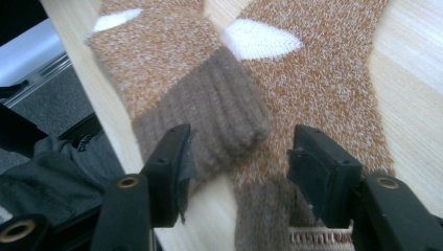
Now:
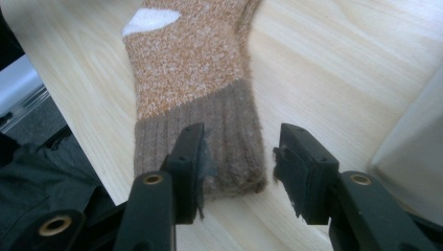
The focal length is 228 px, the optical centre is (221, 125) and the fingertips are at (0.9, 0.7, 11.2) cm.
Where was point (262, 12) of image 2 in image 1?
[388, 27]
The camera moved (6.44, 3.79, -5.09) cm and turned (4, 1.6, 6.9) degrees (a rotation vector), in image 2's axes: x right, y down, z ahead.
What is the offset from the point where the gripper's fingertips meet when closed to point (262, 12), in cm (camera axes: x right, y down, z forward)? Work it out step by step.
Match in image 1: (388, 27)
Lens distortion: small
With the camera's turn undone = (388, 27) rotated by (-4, -1.6, -6.9) degrees = (362, 29)
Disparity in x = 362 - 262 = 100 px
Pixels from centre = 362 - 221 = 141 px
Depth = (focal length · move right - pixels from centre · move ahead) / disparity = (228 · 6.44 - 141 · (-5.09)) / 100 = (1468.32 - (-717.69)) / 100 = 2186.01 / 100 = 21.9 cm
Right of the camera ≈ 4.0 cm
Down from the camera ≈ -11.0 cm
Offset = (right, down, depth) - fingertips = (4.0, -11.0, 21.9) - (0.9, 0.7, 11.2) = (3.1, -11.7, 10.7) cm
If I closed now, would that point be between the fingertips? no
